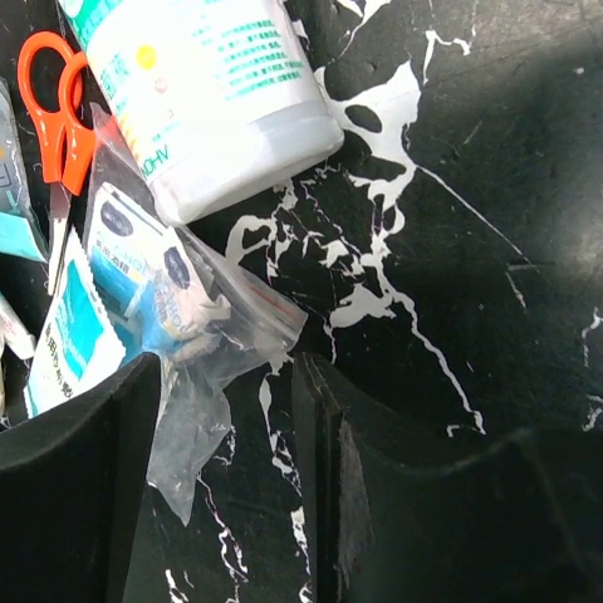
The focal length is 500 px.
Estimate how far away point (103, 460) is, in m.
0.09
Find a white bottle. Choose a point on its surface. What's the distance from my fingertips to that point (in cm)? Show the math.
Where the fingertips would meet: at (225, 362), depth ~ 14.9 cm
White bottle: at (207, 82), depth ~ 9.2 cm
Forward = object depth - fingertip depth = 9.2 - 14.9 = -5.7 cm
Right of the fingertips ~ 0.0 cm
Down from the fingertips ~ -5.9 cm
Distance = sqrt(forward**2 + right**2 + down**2) = sqrt((-5.7)**2 + 0.0**2 + (-5.9)**2) = 8.2 cm
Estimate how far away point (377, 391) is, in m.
0.14
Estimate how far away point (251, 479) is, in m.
0.18
